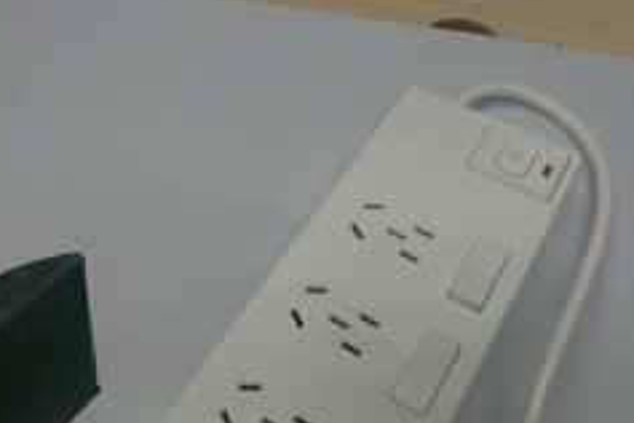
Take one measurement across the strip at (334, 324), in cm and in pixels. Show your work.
Physical size ≈ 8.3 cm
Opposite edges: (270, 277), (453, 412)
Apparent size = √((453 - 270)² + (412 - 277)²) = 227 px
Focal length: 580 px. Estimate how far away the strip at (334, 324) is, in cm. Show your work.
Depth = focal length · physical size / apparent size = 580 · 8.3 / 227 = 21.2 cm
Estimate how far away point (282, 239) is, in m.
0.264
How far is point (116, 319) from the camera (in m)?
0.248
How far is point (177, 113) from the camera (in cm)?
30.6
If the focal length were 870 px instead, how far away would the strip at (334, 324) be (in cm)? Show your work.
Depth = focal length · physical size / apparent size = 870 · 8.3 / 227 = 31.8 cm
